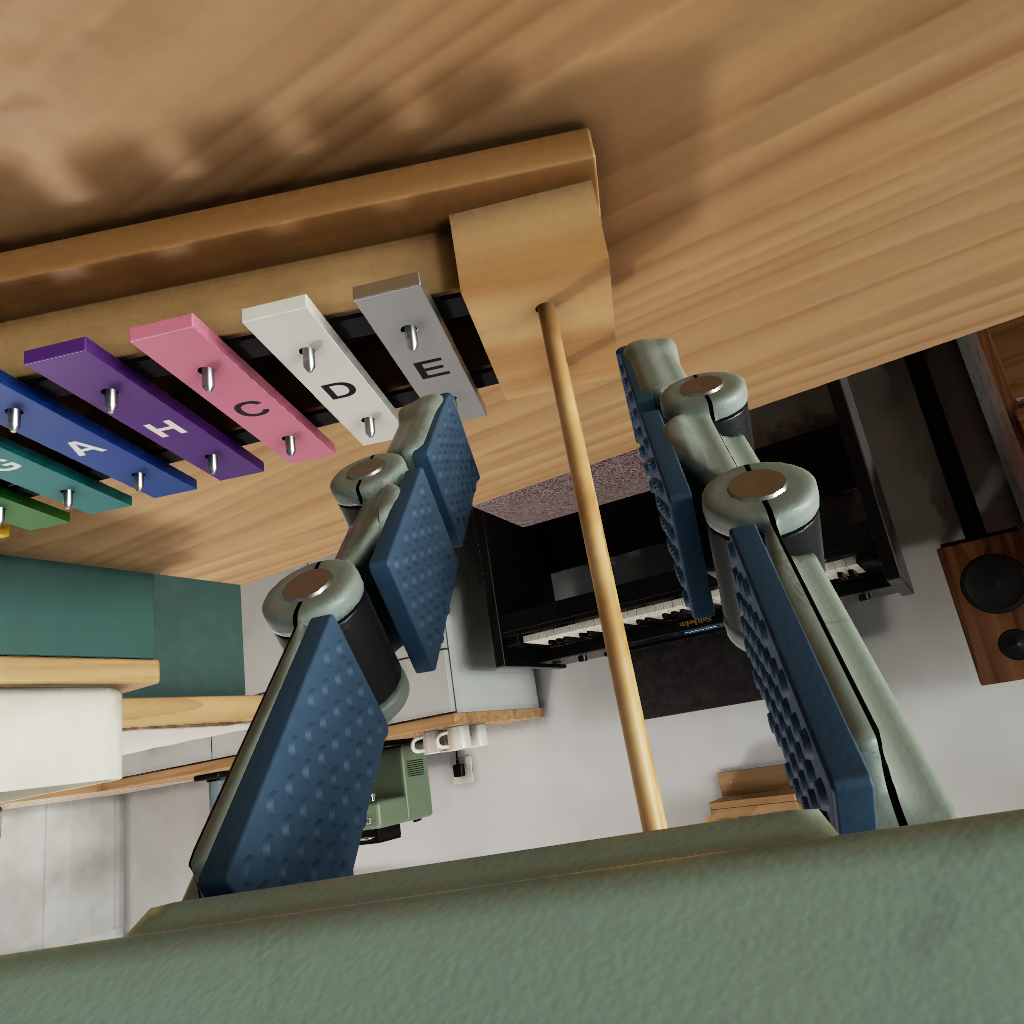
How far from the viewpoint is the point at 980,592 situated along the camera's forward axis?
1.638 meters

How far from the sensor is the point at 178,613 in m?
1.051

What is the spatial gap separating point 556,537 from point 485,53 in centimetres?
216.8

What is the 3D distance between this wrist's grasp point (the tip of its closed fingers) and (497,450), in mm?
332

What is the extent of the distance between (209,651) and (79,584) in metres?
0.512

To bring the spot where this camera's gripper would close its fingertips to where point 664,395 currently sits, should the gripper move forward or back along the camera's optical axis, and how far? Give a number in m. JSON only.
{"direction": "back", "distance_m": 0.024}

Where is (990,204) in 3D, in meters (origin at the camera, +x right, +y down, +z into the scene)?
(0.201, -0.129, 0.324)

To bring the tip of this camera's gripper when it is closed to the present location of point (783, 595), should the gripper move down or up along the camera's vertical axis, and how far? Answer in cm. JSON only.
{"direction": "down", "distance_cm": 2.3}

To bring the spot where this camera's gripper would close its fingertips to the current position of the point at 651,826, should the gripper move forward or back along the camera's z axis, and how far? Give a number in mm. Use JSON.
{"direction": "forward", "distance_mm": 39}

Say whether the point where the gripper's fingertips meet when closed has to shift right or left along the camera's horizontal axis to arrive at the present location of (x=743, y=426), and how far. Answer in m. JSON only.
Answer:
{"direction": "right", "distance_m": 0.036}

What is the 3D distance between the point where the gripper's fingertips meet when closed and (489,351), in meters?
0.125

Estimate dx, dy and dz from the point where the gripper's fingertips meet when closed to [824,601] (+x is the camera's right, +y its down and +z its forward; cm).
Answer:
(3.2, 2.4, -7.4)

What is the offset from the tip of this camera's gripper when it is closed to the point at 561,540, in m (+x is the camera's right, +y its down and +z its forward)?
(0.145, 0.101, 2.190)

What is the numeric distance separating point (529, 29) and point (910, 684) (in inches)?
81.19

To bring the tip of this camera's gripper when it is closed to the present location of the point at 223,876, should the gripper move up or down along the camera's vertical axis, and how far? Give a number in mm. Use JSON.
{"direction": "down", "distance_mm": 50}

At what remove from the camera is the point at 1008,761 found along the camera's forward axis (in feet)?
5.893

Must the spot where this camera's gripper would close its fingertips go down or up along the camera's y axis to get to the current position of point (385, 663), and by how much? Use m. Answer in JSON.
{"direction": "down", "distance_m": 0.038}

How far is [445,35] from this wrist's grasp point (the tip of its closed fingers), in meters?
0.126

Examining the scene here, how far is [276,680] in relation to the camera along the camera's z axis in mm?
103

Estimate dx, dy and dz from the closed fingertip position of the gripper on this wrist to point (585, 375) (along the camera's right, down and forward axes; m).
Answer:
(0.023, -0.043, 0.145)
